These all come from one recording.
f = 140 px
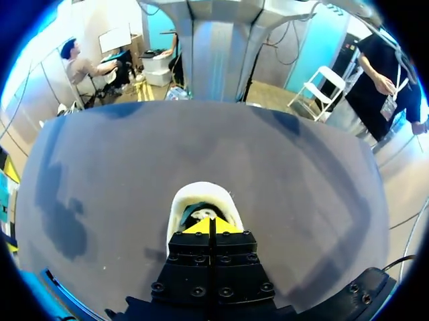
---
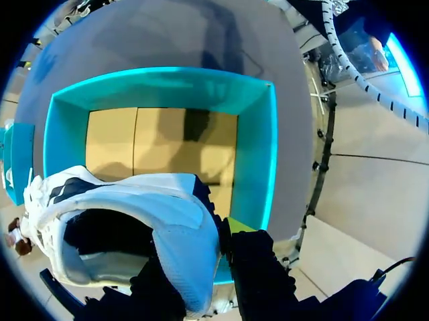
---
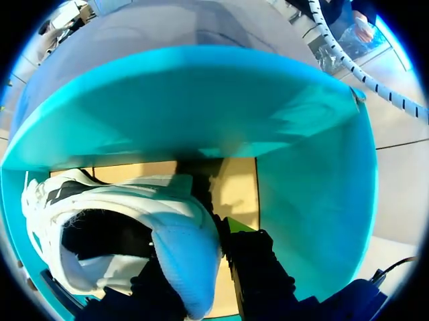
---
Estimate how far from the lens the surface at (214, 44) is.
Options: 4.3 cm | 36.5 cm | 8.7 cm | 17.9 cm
17.9 cm

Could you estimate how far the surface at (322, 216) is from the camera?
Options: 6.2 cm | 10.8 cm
6.2 cm

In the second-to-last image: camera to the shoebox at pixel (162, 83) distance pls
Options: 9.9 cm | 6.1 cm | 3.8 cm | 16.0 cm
16.0 cm

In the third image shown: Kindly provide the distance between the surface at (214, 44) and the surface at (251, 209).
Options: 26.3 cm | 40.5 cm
26.3 cm

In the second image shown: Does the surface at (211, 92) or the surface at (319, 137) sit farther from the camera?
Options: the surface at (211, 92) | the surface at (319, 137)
the surface at (319, 137)

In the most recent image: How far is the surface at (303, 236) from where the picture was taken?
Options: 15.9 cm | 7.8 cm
7.8 cm

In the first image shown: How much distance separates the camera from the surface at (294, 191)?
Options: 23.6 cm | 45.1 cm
23.6 cm

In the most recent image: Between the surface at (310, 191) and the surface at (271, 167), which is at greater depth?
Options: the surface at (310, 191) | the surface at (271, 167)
the surface at (271, 167)

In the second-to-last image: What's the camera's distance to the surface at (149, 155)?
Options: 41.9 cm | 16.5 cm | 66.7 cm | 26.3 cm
26.3 cm

